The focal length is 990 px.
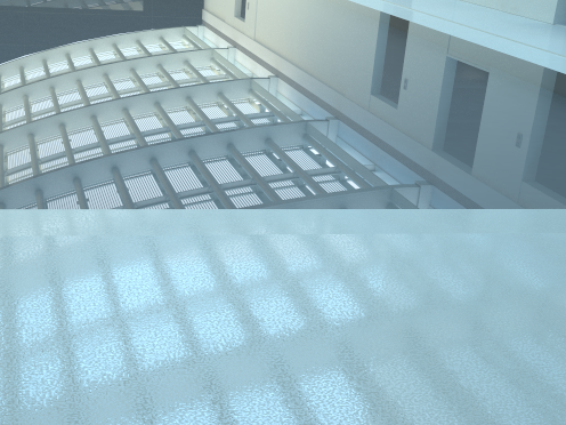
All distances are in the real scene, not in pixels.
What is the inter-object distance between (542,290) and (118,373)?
6.75 feet

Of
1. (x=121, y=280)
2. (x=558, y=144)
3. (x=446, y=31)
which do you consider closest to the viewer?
(x=121, y=280)

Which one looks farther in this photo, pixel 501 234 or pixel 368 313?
pixel 501 234

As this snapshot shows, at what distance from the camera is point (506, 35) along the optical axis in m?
14.2

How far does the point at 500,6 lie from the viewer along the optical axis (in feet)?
58.4

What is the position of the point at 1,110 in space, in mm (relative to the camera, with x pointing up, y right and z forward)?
(747, -2089, 7560)

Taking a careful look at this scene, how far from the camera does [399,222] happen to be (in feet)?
17.9

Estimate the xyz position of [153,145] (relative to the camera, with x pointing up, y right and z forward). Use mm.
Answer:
(433, -866, 6811)

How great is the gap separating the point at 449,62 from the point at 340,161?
5305mm

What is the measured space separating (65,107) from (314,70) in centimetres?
337

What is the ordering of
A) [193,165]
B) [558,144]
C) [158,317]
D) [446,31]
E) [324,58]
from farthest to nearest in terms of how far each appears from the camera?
[446,31], [324,58], [558,144], [193,165], [158,317]

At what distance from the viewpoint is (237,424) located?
3.04 metres

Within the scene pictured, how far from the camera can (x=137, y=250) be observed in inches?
180

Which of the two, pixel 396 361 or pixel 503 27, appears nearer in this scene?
pixel 396 361

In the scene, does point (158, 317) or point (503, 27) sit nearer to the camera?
point (158, 317)

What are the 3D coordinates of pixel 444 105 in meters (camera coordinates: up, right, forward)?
(0.88, 1.37, 9.04)

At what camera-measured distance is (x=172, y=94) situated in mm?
8670

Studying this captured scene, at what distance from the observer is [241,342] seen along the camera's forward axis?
3658 millimetres

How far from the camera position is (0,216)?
5.03 metres

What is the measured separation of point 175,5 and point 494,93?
23.4ft

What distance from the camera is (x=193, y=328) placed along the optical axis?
3745 millimetres

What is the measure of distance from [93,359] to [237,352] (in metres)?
0.52

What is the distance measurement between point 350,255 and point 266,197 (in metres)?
1.15
